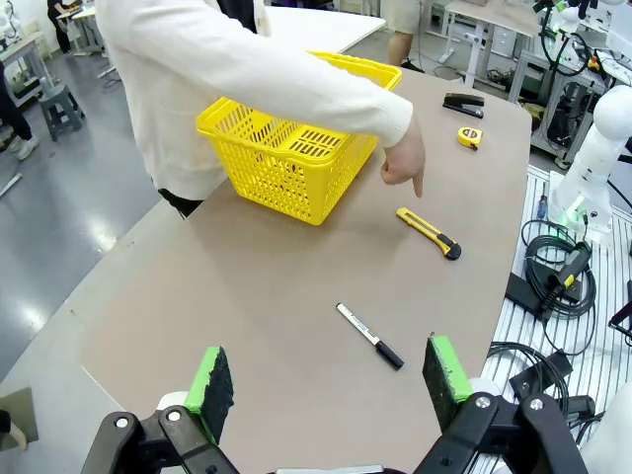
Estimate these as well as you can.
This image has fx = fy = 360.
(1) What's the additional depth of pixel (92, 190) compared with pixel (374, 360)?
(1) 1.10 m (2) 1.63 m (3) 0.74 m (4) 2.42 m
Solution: 2
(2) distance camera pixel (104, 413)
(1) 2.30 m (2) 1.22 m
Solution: 2
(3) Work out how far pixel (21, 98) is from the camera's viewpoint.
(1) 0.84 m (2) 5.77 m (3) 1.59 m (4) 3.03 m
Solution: 4
